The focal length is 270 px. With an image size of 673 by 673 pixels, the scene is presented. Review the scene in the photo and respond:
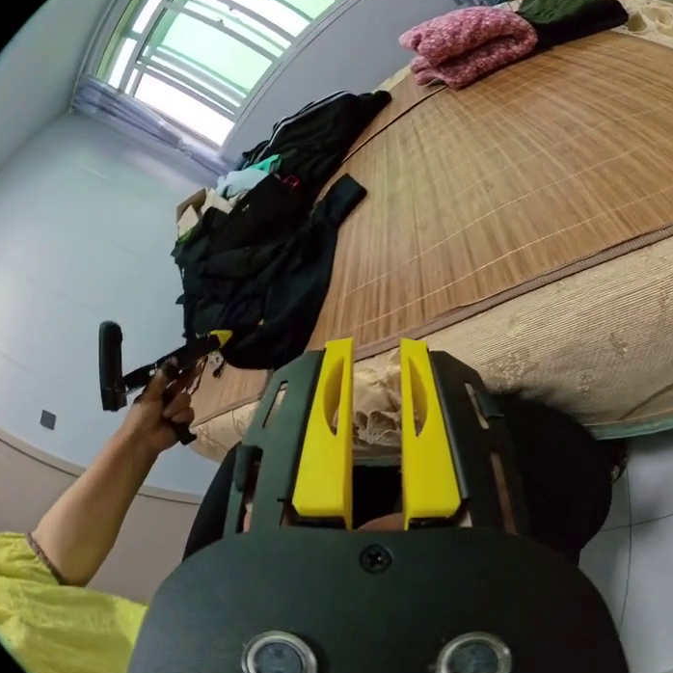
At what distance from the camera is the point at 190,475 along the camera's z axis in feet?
6.106

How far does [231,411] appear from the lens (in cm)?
72.6

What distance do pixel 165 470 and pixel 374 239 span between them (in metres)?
2.261

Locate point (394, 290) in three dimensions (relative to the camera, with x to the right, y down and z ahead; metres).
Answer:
(0.084, -0.068, 0.380)

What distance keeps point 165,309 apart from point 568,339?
2.337 metres

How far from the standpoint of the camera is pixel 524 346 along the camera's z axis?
0.208 meters

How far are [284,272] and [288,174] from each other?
1.544 ft

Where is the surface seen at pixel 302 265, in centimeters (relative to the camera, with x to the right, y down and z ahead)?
(-9.4, -18.8, 70.6)

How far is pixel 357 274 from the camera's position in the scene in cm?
48.3

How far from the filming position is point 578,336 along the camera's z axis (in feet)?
0.548

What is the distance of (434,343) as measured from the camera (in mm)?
290

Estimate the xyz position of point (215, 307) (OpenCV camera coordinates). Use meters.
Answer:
(-0.462, -0.114, 0.975)

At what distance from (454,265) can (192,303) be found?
3.585ft

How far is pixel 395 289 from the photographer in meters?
0.379

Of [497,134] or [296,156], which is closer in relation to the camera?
[497,134]

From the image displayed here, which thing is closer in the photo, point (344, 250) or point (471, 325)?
point (471, 325)

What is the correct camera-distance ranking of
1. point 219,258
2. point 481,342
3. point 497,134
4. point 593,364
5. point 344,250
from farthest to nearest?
point 219,258
point 344,250
point 497,134
point 481,342
point 593,364

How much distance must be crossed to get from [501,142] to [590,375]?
40.1 centimetres

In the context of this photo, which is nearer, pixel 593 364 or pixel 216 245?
pixel 593 364

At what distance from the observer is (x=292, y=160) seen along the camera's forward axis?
0.942m

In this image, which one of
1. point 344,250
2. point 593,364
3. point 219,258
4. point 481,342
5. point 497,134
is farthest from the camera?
point 219,258

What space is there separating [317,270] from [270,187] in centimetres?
46.8

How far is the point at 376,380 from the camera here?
1.117ft
